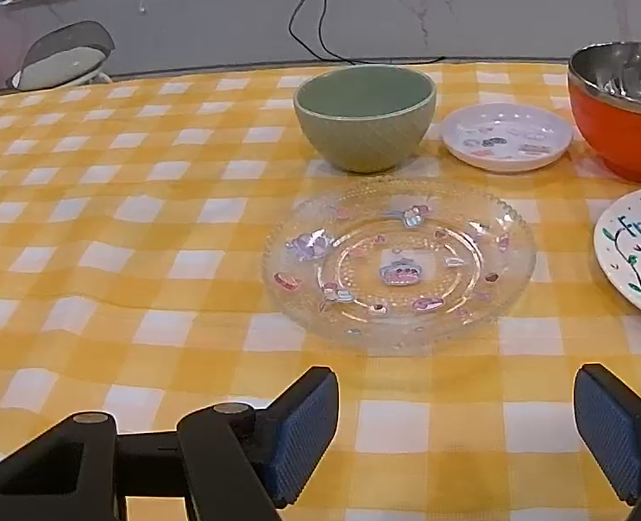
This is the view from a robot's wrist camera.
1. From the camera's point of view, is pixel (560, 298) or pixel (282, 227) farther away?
pixel (282, 227)
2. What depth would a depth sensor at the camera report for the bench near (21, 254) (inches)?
15.8 in
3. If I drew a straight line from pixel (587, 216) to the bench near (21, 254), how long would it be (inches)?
14.3 in
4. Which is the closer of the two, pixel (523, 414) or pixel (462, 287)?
pixel (523, 414)
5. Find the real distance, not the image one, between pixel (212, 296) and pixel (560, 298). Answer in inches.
7.1 in
